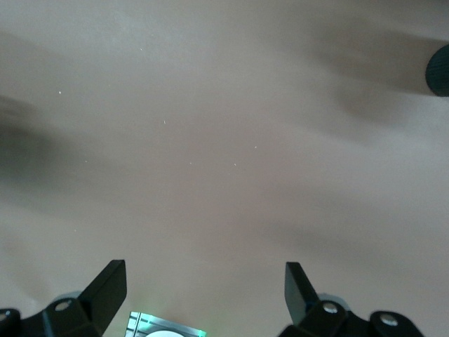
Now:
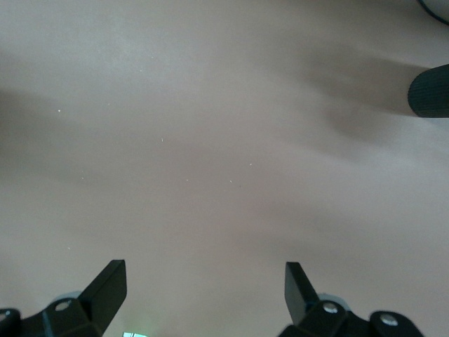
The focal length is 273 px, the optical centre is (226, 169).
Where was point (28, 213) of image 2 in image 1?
[34, 195]
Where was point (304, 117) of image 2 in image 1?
[312, 97]
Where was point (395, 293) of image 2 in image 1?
[403, 279]
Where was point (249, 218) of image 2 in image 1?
[254, 202]
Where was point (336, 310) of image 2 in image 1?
on the gripper
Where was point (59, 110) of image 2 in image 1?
[59, 92]
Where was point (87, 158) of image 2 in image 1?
[89, 141]
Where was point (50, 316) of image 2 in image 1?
on the gripper
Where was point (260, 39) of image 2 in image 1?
[266, 13]
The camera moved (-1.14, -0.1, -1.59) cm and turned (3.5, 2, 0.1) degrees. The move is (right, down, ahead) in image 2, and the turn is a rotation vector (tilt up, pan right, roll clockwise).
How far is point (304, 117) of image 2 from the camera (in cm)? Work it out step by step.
Same point in image 1: (312, 97)
Lens distortion: small
Corrected for the turn = (312, 97) rotated by (-3.5, -2, -0.1) degrees = (300, 115)
Shift in x = 300 - 304 = -4 px, too small to triangulate
Depth ≈ 55.9 cm
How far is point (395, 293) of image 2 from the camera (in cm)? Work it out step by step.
Same point in image 1: (403, 279)
Lens distortion: small
Corrected for the turn = (403, 279) rotated by (-3.5, -2, -0.1) degrees = (394, 296)
Shift in y = 296 - 293 = 3 px, too small to triangulate
Depth ≈ 62.9 cm
